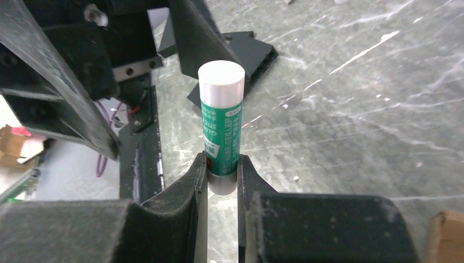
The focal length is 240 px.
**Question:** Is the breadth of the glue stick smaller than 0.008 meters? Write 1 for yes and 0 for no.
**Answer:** 0

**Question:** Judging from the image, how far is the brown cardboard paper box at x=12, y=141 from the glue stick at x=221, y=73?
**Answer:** approximately 1.24 meters

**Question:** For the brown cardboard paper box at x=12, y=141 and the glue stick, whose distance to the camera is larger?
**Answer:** the brown cardboard paper box

